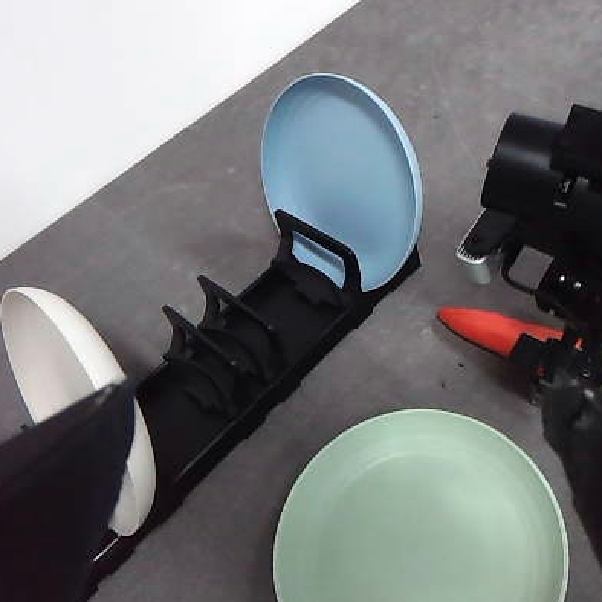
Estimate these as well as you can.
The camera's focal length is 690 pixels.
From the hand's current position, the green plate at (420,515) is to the right.
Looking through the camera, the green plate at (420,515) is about 0.502 meters away.
